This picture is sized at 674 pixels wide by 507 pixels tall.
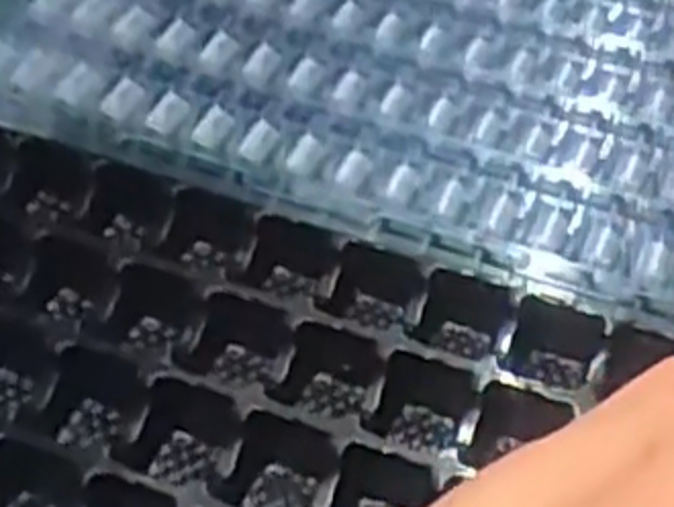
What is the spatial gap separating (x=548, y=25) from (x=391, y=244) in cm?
13.5

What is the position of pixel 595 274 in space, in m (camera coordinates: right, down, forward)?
(0.090, 0.008, 0.416)

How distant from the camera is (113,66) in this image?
49.7 cm

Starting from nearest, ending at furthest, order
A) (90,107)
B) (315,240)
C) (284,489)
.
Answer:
(284,489) < (315,240) < (90,107)

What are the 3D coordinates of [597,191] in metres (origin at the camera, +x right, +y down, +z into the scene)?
(0.096, -0.023, 0.442)

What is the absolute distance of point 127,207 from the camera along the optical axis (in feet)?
1.497

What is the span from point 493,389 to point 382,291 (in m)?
0.068

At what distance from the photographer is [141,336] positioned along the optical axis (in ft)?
1.433

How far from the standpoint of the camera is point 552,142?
47.5 cm

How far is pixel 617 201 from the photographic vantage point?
1.446 ft

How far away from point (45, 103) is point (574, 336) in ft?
0.739

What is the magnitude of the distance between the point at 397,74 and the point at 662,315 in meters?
0.154

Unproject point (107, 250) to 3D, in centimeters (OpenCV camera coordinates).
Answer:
(-7.8, -0.1, 42.2)

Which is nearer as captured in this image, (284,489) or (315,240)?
(284,489)

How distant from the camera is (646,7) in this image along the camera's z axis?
514 millimetres

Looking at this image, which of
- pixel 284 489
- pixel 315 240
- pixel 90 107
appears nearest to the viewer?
pixel 284 489

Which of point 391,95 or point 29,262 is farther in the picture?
point 391,95

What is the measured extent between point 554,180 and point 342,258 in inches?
3.39

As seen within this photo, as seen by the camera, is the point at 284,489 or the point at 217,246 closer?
the point at 284,489

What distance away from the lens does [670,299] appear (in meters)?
0.412

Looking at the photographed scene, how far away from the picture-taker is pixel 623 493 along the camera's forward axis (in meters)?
0.156

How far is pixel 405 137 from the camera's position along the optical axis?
1.526 feet

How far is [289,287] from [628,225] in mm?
127
